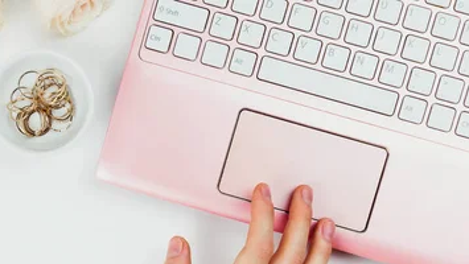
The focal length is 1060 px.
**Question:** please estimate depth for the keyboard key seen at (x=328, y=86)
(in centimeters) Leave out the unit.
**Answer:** 67.2

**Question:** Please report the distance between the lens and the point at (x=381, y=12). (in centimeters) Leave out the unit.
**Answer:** 66.5

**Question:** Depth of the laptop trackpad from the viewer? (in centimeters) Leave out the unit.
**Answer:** 68.7

